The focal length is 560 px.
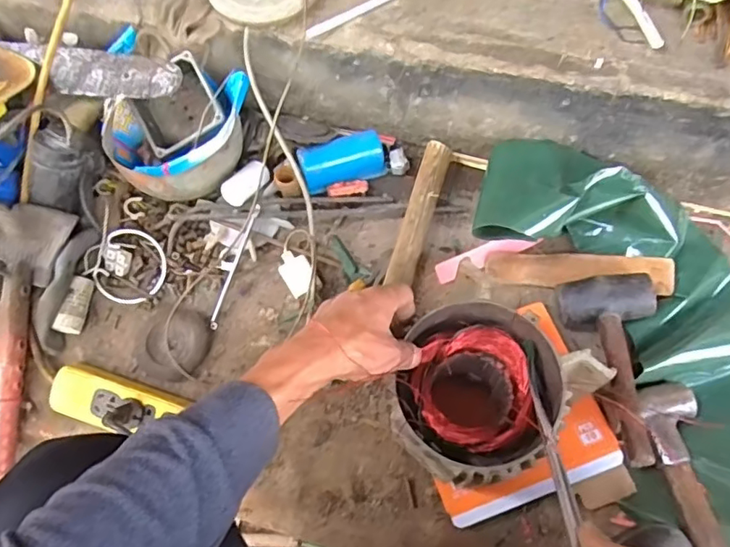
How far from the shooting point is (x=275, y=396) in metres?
0.380

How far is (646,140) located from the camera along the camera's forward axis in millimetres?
683

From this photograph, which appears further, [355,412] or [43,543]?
[355,412]

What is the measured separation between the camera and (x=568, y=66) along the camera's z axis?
64.1 centimetres

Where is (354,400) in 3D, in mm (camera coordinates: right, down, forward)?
(-13, 152, 670)

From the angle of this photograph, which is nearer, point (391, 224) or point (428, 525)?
point (428, 525)

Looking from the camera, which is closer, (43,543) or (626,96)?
(43,543)

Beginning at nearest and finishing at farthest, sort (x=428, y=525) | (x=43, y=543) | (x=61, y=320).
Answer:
(x=43, y=543) < (x=428, y=525) < (x=61, y=320)

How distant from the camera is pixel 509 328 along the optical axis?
55.3 centimetres

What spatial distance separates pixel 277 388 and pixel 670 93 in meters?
0.545

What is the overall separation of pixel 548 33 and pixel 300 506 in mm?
621

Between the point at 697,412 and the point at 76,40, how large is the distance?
3.032 ft

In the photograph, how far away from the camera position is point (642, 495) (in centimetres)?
60.9

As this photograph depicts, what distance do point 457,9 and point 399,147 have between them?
190 mm

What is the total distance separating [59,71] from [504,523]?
78.8 cm

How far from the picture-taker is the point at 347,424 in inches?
26.00

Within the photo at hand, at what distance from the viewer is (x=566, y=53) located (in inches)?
25.42

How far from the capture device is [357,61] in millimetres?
699

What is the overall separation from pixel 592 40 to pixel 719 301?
346 mm

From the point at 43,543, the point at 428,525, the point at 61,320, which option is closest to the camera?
the point at 43,543

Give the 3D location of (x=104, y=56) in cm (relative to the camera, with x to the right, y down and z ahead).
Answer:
(-34.3, -28.6, 73.8)

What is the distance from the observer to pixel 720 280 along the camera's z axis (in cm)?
68.8

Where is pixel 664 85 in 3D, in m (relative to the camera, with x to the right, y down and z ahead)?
(0.333, -0.210, 0.623)
